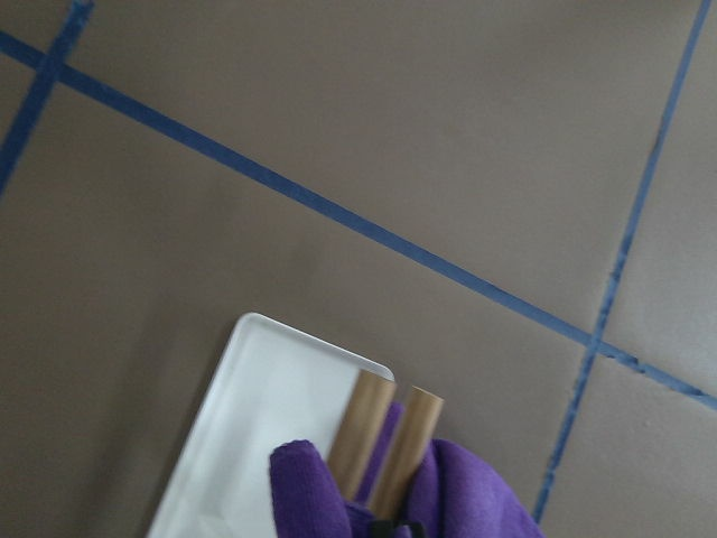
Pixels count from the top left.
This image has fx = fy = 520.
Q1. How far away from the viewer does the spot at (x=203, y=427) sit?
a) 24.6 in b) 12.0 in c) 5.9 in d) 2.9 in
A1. b)

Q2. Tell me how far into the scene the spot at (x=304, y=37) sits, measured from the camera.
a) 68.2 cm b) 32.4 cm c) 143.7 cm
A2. b)

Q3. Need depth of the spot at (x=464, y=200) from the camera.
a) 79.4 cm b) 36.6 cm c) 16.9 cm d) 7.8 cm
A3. b)

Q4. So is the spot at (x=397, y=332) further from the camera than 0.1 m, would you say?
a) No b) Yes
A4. b)

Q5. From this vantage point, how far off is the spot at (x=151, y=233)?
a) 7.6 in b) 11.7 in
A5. b)

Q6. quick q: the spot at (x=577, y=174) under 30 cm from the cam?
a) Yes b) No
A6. b)

